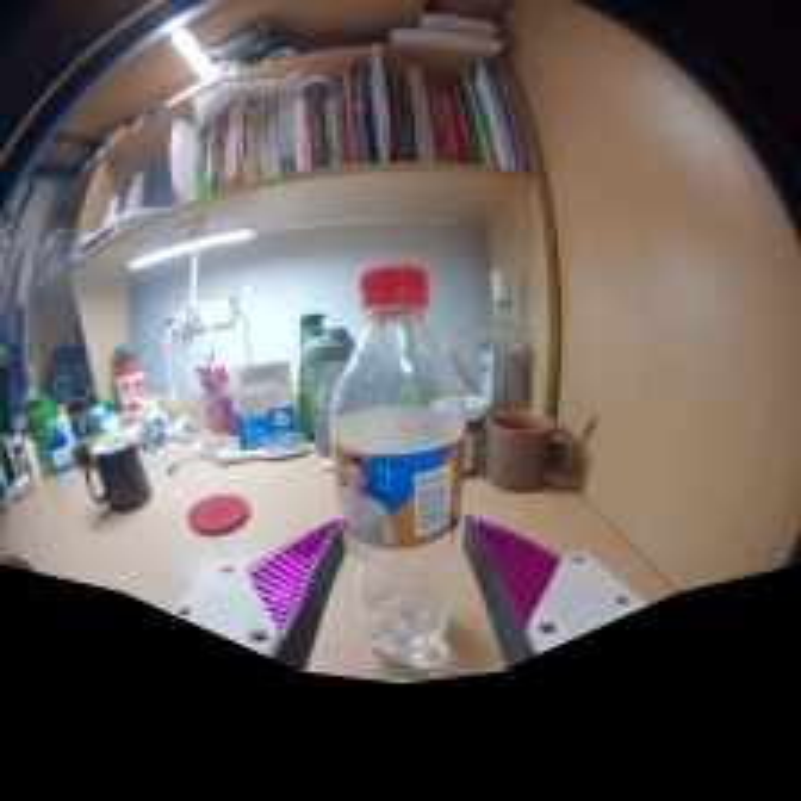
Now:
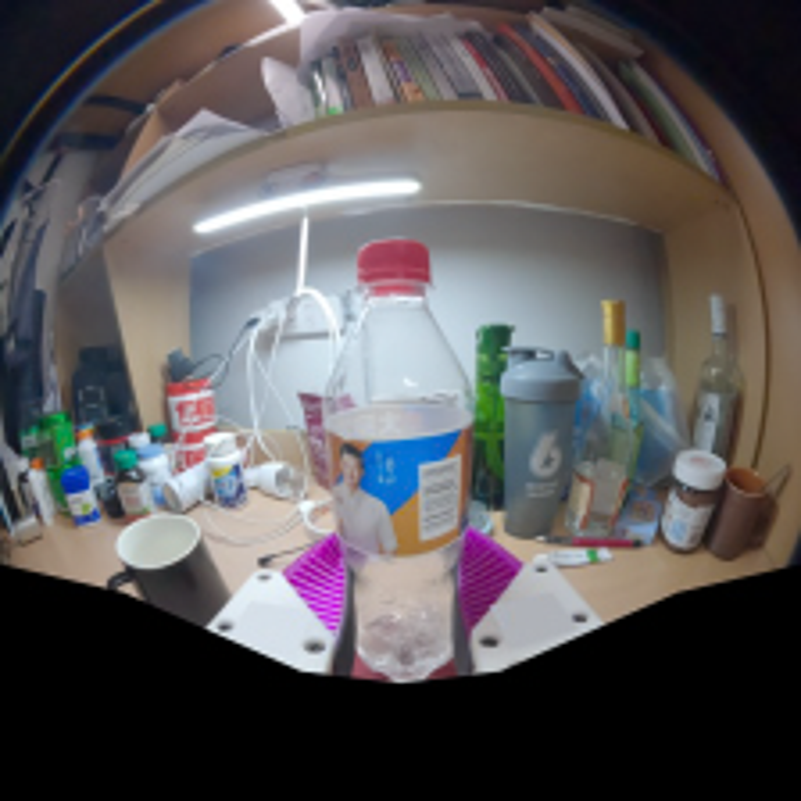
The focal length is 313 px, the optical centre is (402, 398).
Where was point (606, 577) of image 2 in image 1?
hidden
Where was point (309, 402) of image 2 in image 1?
[204, 374]
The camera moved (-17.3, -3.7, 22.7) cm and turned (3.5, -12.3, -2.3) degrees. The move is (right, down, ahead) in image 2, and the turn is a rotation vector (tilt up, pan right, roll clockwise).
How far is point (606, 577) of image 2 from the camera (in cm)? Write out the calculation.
In image 1: hidden, so can't triangulate
Depth by eye ≈ 23.3 cm
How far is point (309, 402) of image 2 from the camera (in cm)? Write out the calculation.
In image 1: (204, 374)
Lens distortion: too large to triangulate
Depth by eye ≈ 45.7 cm
